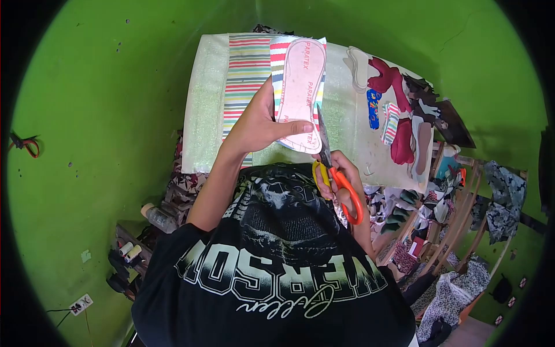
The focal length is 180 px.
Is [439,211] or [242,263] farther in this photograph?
[439,211]

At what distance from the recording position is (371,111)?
649 millimetres

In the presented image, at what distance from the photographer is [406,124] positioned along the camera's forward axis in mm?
639

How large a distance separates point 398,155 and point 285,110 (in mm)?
671

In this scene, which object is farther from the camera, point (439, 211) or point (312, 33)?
point (312, 33)

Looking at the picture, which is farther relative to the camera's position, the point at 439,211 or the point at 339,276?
the point at 439,211

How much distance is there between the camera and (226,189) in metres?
0.30

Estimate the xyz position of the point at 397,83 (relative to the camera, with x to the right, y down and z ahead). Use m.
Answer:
(0.545, -0.417, 0.631)

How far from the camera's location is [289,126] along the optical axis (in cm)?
24.0

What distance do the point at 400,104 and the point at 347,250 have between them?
2.403ft

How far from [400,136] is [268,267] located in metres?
0.76

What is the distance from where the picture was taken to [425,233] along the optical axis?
2.936 feet

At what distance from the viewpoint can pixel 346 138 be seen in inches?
26.28

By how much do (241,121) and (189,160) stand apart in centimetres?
51.3

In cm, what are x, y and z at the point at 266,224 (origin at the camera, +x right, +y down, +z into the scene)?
(-2.4, 8.1, 26.4)

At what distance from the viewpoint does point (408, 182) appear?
28.26 inches

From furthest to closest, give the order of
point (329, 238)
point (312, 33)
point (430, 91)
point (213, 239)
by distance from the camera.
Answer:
point (312, 33)
point (430, 91)
point (329, 238)
point (213, 239)

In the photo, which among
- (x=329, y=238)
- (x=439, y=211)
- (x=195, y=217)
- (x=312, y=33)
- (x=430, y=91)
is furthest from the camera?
(x=312, y=33)

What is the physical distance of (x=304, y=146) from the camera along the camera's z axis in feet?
0.85

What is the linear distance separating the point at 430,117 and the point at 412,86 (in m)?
0.18

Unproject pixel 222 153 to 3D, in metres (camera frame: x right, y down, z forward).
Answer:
(-0.090, -0.028, 0.260)

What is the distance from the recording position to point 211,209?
304mm

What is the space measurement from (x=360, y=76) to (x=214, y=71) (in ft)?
1.93
